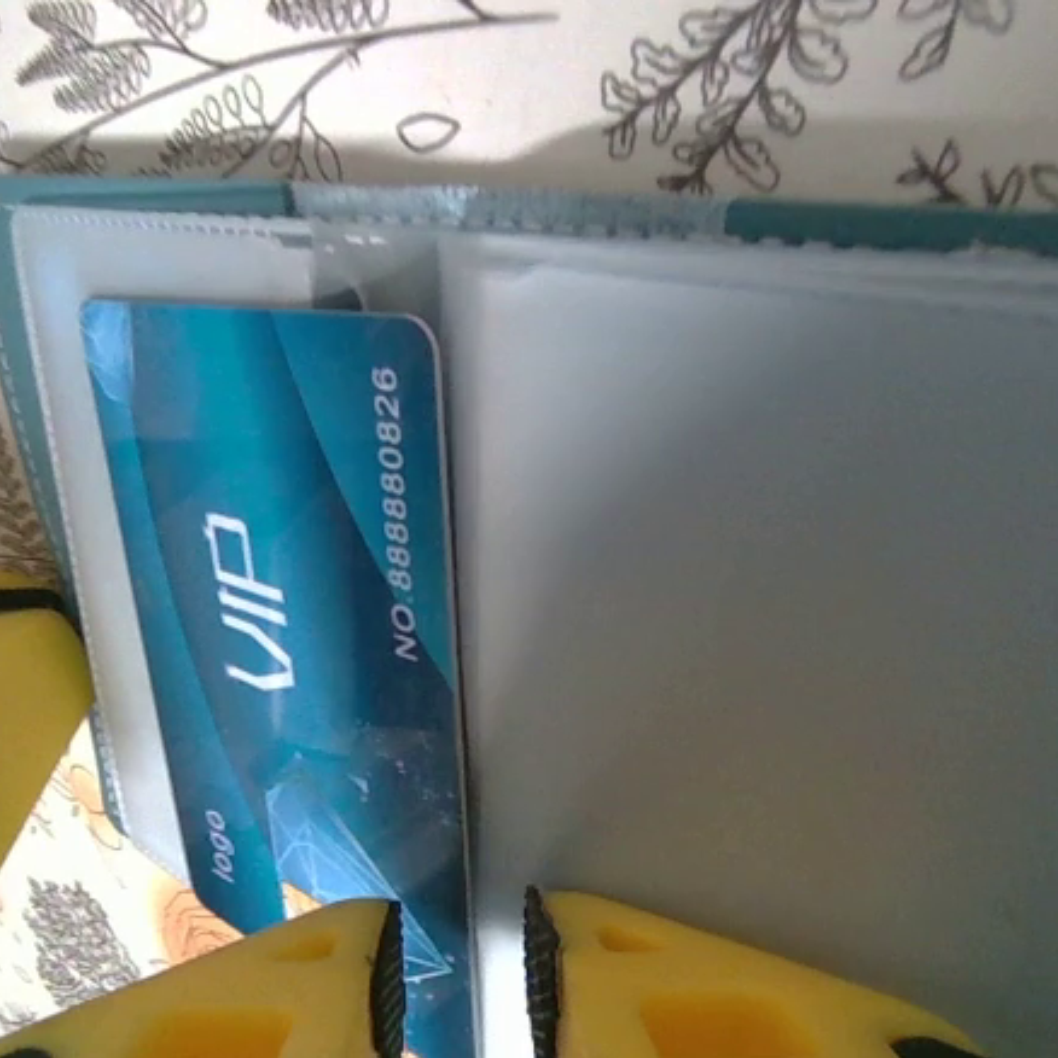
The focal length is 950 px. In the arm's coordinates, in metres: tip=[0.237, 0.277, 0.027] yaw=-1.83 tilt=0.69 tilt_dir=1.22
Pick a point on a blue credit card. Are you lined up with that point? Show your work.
Blue credit card: pixel (271, 436)
Going straight down, the gripper lands at: (492, 914)
Error right in the image ≈ -0.023 m
Error up in the image ≈ 0.048 m
Image right, in the arm's axes = (cos(yaw), sin(yaw)) = (cos(-1.83), sin(-1.83)) = (-0.256, -0.967)
Image up, in the arm's axes = (-sin(yaw), cos(yaw)) = (0.967, -0.256)
Move = error right × image right + error up × image up = -0.023 × (-0.256, -0.967) + 0.048 × (0.967, -0.256) = (0.052, 0.010) m
New position = tip + move = (0.237, 0.277) + (0.052, 0.010) = (0.289, 0.287) m
Length of the move = √(0.052² + 0.010²) = 0.053 m
Lined up (within 0.02 m)? 0.053 ≥ 0.02, so no
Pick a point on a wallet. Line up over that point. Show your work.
Wallet: pixel (829, 561)
Going straight down, the gripper lands at: (492, 914)
Error right in the image ≈ 0.028 m
Error up in the image ≈ 0.045 m
Image right, in the arm's axes = (cos(yaw), sin(yaw)) = (cos(-1.83), sin(-1.83)) = (-0.256, -0.967)
Image up, in the arm's axes = (-sin(yaw), cos(yaw)) = (0.967, -0.256)
Move = error right × image right + error up × image up = 0.028 × (-0.256, -0.967) + 0.045 × (0.967, -0.256) = (0.036, -0.039) m
New position = tip + move = (0.237, 0.277) + (0.036, -0.039) = (0.273, 0.238) m
Length of the move = √(0.036² + (-0.039)²) = 0.053 m
Lined up to begin with (within 0.02 m)? 0.053 ≥ 0.02, so no
